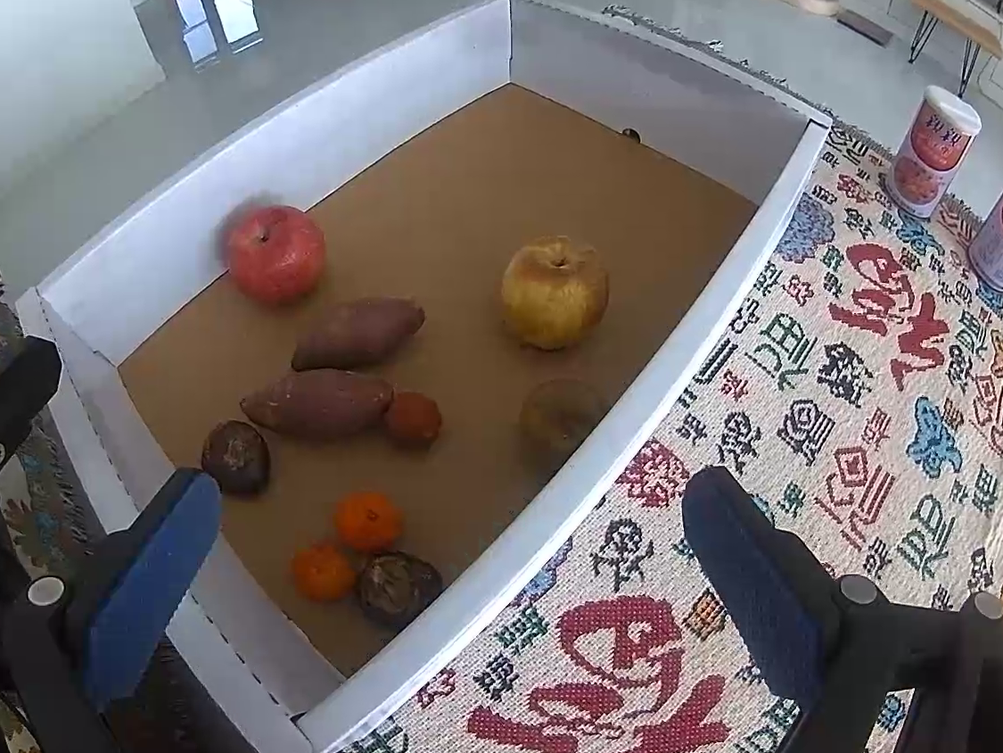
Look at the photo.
Operator: Ignore everything else; how wide is the small reddish-brown fruit near (413, 417) (metres)? No need to be exact.
Robot: 0.03
Operator: Distance of the patterned cloth near (885, 413) relative to the white-walled box near (707, 315) (metres)? No need to be exact.
Robot: 0.20
Operator: What's the z-distance of the patterned cloth near (885, 413) from the camera (metres)? No need to be exact.
Robot: 0.28
Operator: closer one? the dark wrinkled fruit near (397, 586) / the small reddish-brown fruit near (413, 417)
Robot: dark wrinkled fruit
